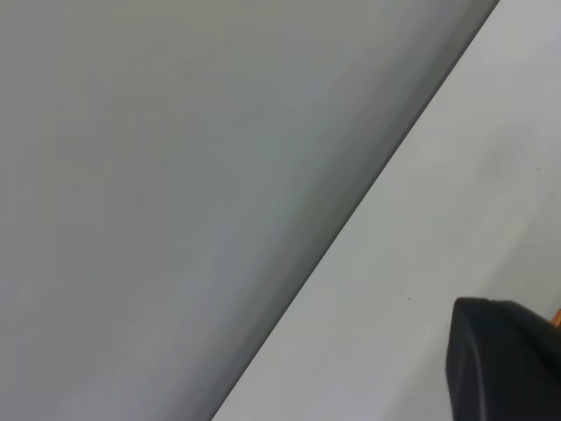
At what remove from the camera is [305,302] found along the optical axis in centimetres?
68.7

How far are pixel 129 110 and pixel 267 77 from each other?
0.526 ft

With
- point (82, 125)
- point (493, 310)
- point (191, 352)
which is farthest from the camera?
point (191, 352)

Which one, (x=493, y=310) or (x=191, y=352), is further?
(x=191, y=352)

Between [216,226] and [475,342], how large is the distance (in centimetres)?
53.6

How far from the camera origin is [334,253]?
69.7cm

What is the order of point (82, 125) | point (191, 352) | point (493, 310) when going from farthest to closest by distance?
point (191, 352) → point (82, 125) → point (493, 310)

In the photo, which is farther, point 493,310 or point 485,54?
point 485,54

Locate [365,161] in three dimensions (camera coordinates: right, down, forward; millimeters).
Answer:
(109, -76, 742)

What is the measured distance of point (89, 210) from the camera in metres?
0.515

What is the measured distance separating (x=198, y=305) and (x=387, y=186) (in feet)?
0.933

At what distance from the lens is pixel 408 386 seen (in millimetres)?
579

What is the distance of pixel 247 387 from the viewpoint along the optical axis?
2.220 feet

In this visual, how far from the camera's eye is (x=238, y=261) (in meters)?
0.668

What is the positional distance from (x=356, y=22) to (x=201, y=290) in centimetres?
36.8

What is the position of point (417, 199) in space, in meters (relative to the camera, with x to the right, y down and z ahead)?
(0.163, -0.022, 0.669)

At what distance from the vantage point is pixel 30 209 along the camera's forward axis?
18.86 inches

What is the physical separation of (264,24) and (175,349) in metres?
0.390

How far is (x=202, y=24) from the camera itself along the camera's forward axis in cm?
51.4

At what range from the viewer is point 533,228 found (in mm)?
583

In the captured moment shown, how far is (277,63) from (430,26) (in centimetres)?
26.1

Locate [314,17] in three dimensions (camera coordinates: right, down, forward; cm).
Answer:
(3.1, -21.9, 59.2)
